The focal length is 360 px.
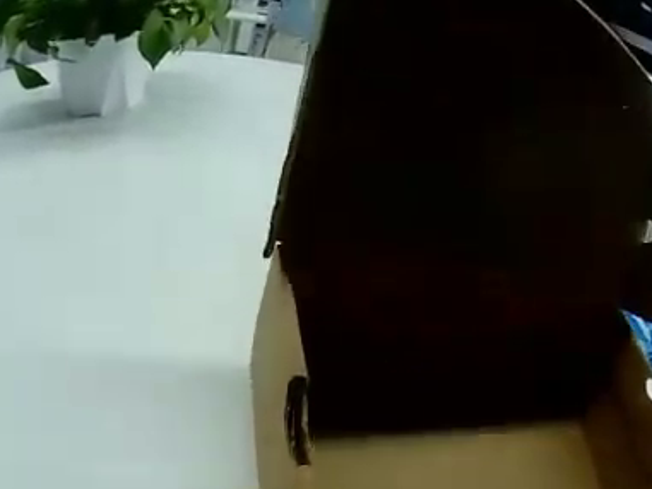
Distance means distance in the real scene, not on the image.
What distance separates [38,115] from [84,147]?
201 millimetres

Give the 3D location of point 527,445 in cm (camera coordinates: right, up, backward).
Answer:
(13.5, -11.9, -17.9)

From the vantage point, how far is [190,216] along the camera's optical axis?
29.1 centimetres

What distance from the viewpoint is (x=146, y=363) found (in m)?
0.179

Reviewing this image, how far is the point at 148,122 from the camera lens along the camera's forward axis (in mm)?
426

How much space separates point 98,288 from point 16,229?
123 millimetres

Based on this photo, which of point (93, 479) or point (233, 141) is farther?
point (233, 141)

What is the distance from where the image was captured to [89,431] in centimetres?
13.7

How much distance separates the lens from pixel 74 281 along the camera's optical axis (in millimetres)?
207

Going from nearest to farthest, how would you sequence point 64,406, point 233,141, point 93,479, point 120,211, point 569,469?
point 93,479 < point 64,406 < point 569,469 < point 120,211 < point 233,141

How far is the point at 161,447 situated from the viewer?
0.146 meters

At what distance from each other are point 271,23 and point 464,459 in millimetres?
2880

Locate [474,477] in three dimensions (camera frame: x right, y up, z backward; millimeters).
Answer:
(86, -123, -156)

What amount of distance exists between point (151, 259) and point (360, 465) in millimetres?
198

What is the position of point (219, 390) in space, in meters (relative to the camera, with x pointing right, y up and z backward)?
(-0.059, -0.079, -0.181)

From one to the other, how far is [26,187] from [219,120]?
0.887 feet

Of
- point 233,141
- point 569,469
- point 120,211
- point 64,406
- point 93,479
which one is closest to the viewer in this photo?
point 93,479

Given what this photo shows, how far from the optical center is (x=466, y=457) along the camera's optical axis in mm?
166

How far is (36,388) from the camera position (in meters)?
0.143

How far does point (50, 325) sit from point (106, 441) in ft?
0.297

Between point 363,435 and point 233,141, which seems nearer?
point 363,435

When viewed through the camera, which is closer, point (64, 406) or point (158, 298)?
point (64, 406)

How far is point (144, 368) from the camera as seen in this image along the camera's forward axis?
0.176 meters
